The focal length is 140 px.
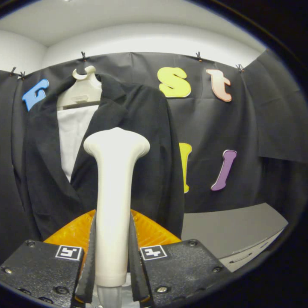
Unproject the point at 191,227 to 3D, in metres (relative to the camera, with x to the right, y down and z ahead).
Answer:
(0.158, 0.293, 0.414)

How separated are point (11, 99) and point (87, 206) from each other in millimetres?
1056

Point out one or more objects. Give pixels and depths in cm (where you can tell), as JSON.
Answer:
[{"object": "cream-white plastic garment steamer", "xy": [114, 201], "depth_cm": 11.2}, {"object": "black suit jacket", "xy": [158, 153], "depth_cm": 27.8}, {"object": "white plastic hanger", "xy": [80, 91]}, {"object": "grey table", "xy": [234, 228]}, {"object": "white shirt", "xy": [72, 132], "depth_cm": 26.5}]

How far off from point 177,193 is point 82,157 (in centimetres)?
22.1

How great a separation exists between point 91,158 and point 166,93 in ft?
2.025

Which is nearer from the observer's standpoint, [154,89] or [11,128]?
[154,89]

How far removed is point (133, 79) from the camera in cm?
66.6

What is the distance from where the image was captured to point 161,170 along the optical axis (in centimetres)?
28.2

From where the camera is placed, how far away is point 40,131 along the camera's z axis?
24.3 centimetres

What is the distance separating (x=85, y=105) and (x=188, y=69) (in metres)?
0.718

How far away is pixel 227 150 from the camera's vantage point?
0.735 meters

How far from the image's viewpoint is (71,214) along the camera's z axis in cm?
24.1

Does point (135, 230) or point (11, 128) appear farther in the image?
point (11, 128)

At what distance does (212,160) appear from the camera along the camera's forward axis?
2.427ft

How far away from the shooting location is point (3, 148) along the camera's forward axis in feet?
1.524

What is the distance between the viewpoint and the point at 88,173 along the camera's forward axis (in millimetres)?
249

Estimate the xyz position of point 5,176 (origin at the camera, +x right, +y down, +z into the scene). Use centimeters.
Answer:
(-89.6, 16.5, 46.3)
